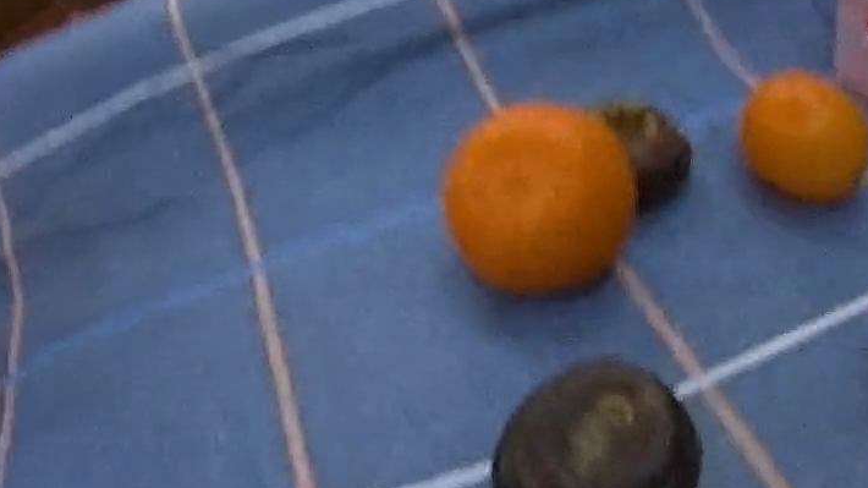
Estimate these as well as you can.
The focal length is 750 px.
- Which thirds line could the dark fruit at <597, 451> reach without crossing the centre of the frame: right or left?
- Right.
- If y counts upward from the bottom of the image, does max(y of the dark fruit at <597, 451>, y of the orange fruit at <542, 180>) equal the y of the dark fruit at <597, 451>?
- No.
